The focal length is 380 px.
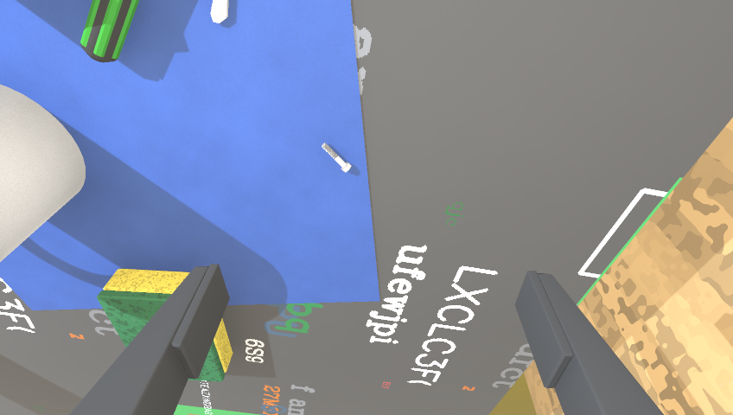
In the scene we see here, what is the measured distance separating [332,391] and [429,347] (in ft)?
0.36

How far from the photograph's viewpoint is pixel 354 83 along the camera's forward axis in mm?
175

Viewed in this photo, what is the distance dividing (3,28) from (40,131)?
0.04 m

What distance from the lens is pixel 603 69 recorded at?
16.9 centimetres

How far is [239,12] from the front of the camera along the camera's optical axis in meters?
0.16

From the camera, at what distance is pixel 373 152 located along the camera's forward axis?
0.649 ft

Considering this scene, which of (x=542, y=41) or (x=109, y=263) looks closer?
(x=542, y=41)

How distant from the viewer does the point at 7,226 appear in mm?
165

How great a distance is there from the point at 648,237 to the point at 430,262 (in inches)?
15.59

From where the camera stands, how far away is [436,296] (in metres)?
0.26

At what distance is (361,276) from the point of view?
0.830 ft

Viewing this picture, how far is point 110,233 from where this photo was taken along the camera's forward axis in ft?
0.78

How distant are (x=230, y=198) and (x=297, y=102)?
0.07 m

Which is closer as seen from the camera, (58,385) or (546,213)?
(546,213)

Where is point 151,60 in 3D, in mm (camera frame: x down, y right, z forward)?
(-67, -98, 173)

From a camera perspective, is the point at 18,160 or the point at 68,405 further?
the point at 68,405

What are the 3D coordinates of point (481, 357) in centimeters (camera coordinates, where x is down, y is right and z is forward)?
(12.1, 9.2, 30.6)

